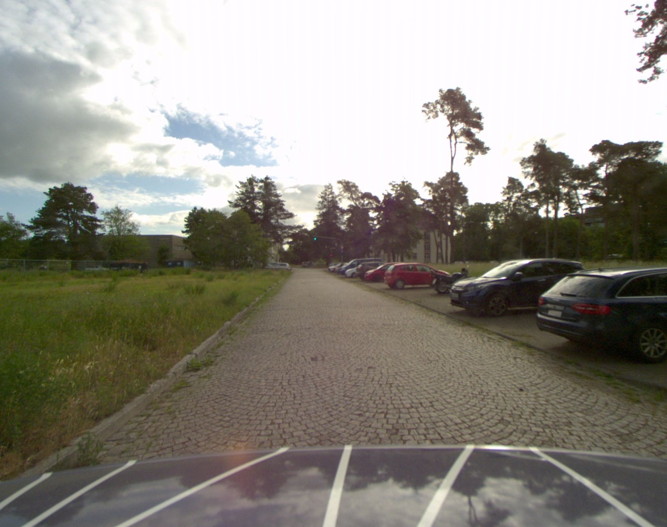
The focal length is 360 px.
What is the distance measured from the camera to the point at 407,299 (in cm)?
1548

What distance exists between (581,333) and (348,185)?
250ft

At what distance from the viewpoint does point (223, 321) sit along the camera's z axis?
9.45m

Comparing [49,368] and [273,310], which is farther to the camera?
[273,310]

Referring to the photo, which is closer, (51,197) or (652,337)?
(652,337)

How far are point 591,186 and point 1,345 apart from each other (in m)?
82.9

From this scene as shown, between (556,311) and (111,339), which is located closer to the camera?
(556,311)

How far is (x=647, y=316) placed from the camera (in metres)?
5.21

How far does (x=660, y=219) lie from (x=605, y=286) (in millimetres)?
57746

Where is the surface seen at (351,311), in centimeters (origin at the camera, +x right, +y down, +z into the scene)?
(63, 163, 1223)

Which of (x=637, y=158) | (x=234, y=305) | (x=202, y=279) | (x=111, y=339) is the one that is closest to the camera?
(x=111, y=339)

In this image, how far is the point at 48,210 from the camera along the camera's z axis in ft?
248

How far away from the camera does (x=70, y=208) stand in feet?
248

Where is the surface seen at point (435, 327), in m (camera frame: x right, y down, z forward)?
(2.65, 1.65, 9.14)

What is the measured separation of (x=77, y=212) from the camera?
7650cm

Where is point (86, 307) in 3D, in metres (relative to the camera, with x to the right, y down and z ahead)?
(-5.89, 1.07, 8.93)

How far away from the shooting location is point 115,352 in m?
5.68

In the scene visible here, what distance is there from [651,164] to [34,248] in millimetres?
104839

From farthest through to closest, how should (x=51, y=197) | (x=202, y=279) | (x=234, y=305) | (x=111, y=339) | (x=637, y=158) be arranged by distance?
(x=51, y=197) > (x=637, y=158) > (x=202, y=279) > (x=234, y=305) > (x=111, y=339)

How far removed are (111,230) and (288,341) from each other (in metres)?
88.1

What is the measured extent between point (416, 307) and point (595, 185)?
195ft

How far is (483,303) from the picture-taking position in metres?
9.73

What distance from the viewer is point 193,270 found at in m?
44.7
